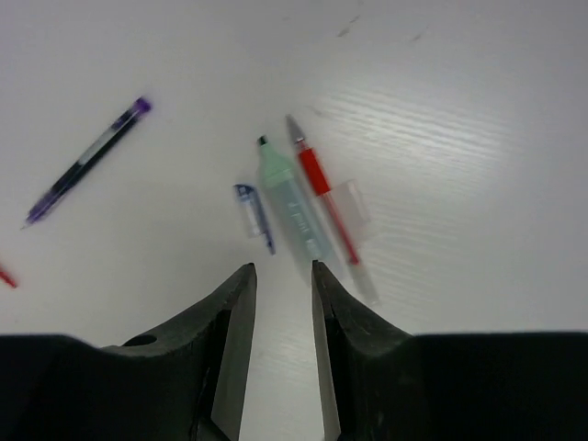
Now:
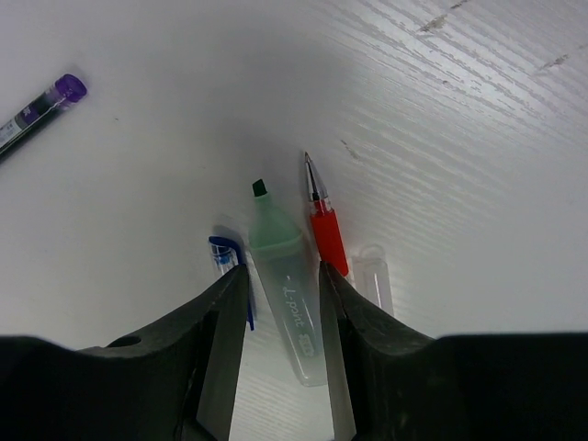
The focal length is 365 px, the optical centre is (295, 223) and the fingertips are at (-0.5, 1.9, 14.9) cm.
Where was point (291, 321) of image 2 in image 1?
[297, 230]
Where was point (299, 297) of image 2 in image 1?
[302, 209]
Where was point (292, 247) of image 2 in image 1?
[289, 174]
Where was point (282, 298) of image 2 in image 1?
[288, 213]
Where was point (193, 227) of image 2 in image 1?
[220, 180]
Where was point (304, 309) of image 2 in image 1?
[307, 217]
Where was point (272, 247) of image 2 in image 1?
[275, 176]
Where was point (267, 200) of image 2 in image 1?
[268, 147]
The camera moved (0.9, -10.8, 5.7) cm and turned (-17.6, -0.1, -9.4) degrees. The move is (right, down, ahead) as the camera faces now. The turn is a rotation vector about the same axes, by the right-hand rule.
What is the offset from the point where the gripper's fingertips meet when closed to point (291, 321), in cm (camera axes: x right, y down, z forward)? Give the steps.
Same point in image 1: (297, 230)
Lens distortion: small
Corrected for the turn = (297, 230) rotated by (17.6, 0.1, 9.4) degrees = (306, 116)
Shift in y = 116 - 321 = -205 px
Pixels from centre = 116 - 223 = -107 px
Depth = (focal length * move down - pixels from centre * move ahead) / shift = (365 * (-10.8) - (-107) * 5.7) / (-205) = (-3942 - (-609.9)) / (-205) = -3332.1 / (-205) = 16.3 cm
Right of the camera = (x - centre x) * depth / focal length = (291 - 295) * 16.3 / 365 = -0.2 cm
Down from the camera = (y - centre y) * depth / focal length = (321 - 223) * 16.3 / 365 = 4.4 cm
From the fingertips = (right, down, depth) - fingertips = (-0.2, 4.4, 16.3) - (-0.5, 1.9, 14.9) = (0.3, 2.5, 1.4) cm
Between the fingers? no
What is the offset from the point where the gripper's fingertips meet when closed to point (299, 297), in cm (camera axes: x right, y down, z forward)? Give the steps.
Same point in image 1: (302, 209)
Lens distortion: small
Corrected for the turn = (302, 209) rotated by (17.6, 0.1, 9.4) degrees = (315, 94)
Shift in y = 94 - 297 = -203 px
Pixels from centre = 94 - 223 = -129 px
Depth = (focal length * move down - pixels from centre * move ahead) / shift = (365 * (-10.8) - (-129) * 5.7) / (-203) = (-3942 - (-735.3)) / (-203) = -3206.7 / (-203) = 15.8 cm
Right of the camera = (x - centre x) * depth / focal length = (299 - 295) * 15.8 / 365 = 0.2 cm
Down from the camera = (y - centre y) * depth / focal length = (297 - 223) * 15.8 / 365 = 3.2 cm
From the fingertips = (right, down, depth) - fingertips = (0.2, 3.2, 15.8) - (-0.5, 1.9, 14.9) = (0.7, 1.3, 0.9) cm
Between the fingers? maybe
